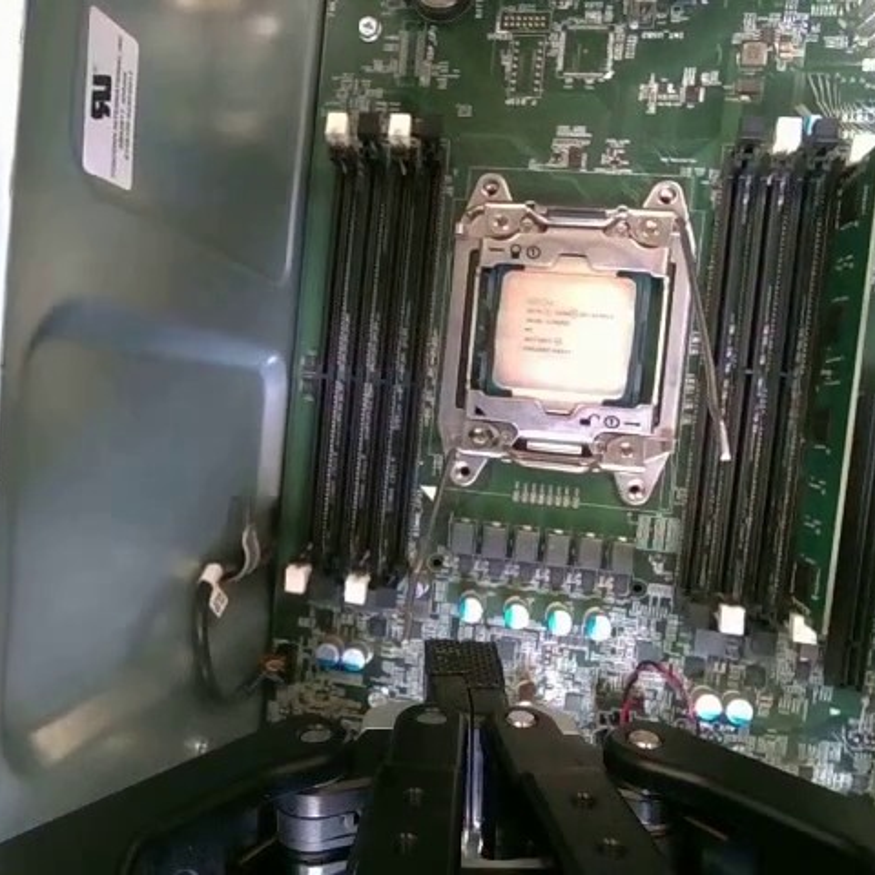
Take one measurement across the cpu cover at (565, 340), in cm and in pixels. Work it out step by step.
Real size: about 8.4 cm
Endpoints: (446, 336), (710, 346)
Size in the image = sqrt((710 - 446)^2 + (346 - 336)^2) = 264 px
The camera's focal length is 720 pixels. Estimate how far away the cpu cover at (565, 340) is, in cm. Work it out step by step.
Depth = focal length * real size / size in the image = 720 * 8.4 / 264 = 22.9 cm
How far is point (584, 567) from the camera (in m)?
0.229
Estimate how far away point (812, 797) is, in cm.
9.6
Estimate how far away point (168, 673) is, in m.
0.192
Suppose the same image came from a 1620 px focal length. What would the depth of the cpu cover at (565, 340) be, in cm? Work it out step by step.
Depth = focal length * real size / size in the image = 1620 * 8.4 / 264 = 51.5 cm
